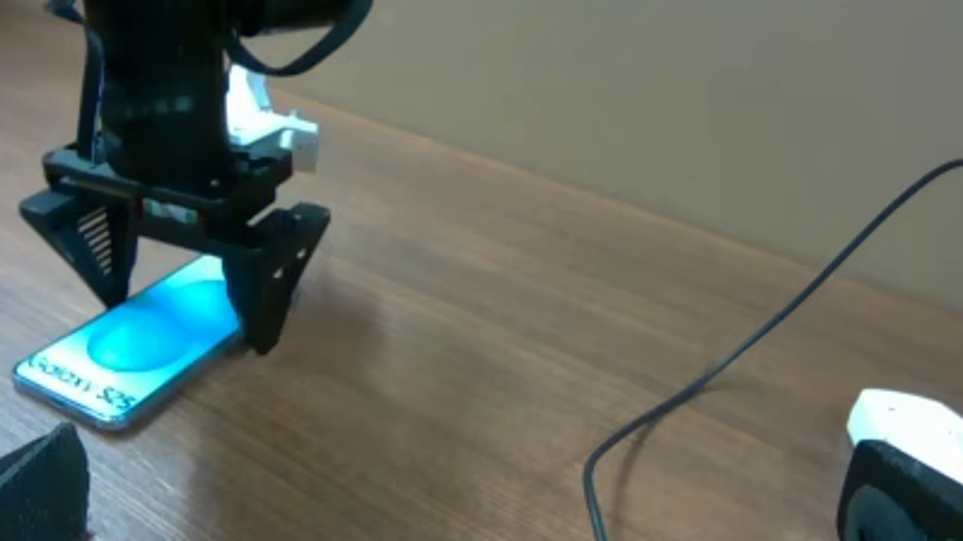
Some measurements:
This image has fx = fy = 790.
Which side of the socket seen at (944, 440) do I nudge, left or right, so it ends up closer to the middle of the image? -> right
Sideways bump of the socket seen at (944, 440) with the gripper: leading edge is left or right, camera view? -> right
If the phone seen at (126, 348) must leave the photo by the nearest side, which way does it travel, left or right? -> left
